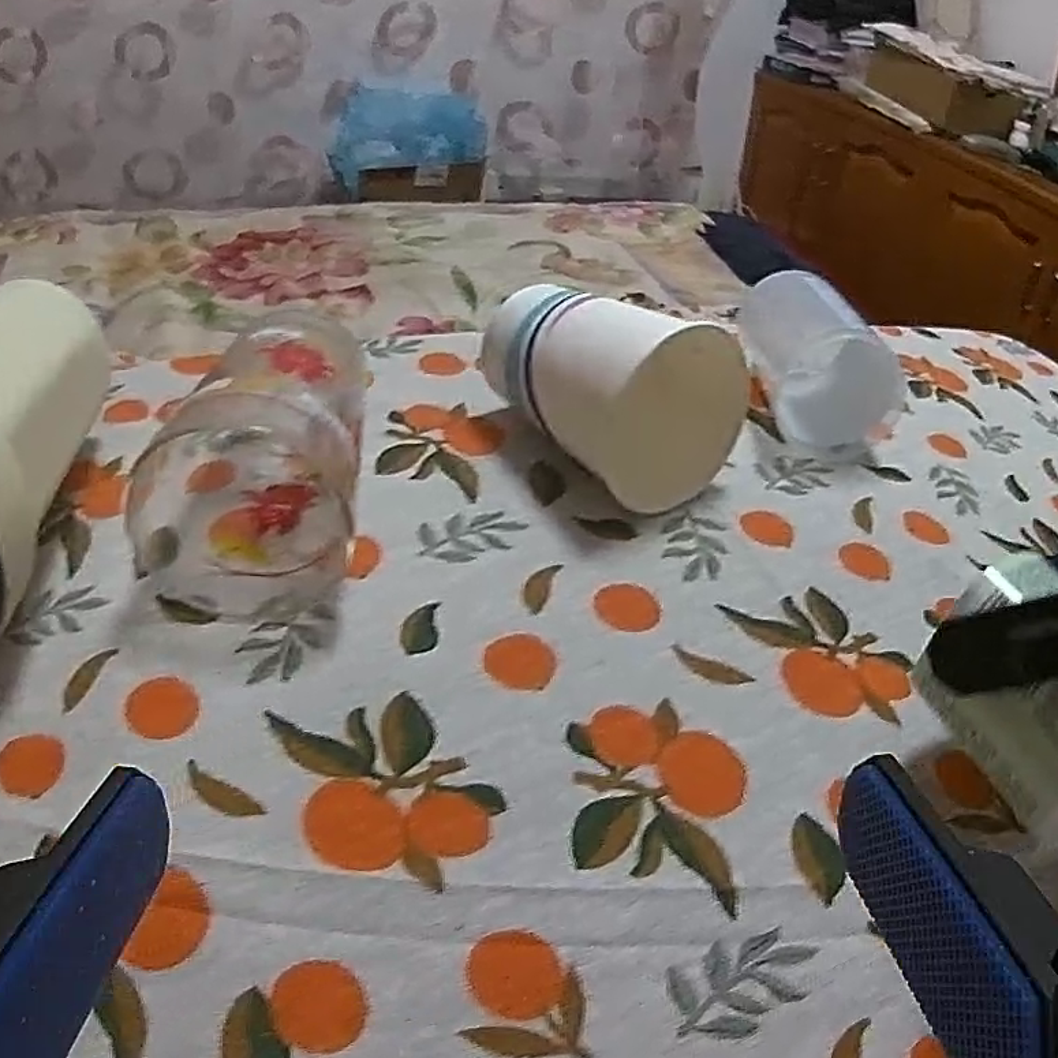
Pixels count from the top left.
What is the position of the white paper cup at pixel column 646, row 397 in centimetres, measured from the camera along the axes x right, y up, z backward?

(4.5, 4.3, -26.5)

